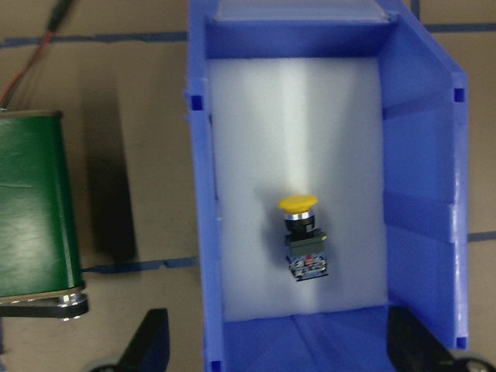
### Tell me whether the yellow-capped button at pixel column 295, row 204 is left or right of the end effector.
right

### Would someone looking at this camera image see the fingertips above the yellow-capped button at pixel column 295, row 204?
no

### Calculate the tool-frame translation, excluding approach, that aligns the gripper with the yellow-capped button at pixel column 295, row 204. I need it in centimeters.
3.1 centimeters to the right; 2.0 centimeters up

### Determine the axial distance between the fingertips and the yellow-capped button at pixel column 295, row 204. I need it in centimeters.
18.0 centimeters

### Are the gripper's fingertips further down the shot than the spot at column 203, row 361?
no

